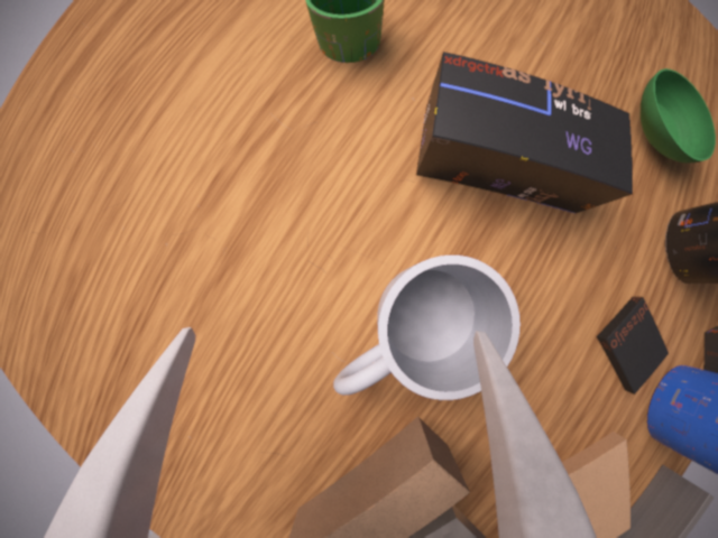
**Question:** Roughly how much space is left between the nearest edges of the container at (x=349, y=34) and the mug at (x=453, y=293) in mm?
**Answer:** ~158 mm

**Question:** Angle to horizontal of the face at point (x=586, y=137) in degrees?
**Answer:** ~0°

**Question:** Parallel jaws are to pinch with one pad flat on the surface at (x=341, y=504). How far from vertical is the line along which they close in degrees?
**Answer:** ~90°

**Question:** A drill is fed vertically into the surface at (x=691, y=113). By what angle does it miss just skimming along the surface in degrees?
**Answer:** ~20°

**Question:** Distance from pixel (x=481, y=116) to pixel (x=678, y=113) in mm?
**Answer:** ~253 mm

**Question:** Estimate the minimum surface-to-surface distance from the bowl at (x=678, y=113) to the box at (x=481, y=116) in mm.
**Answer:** ~66 mm

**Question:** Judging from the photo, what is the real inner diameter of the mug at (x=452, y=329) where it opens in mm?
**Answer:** ~63 mm

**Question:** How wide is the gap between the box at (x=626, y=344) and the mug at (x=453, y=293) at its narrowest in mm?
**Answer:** ~100 mm

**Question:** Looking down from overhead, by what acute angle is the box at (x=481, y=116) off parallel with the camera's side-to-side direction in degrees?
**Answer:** ~10°

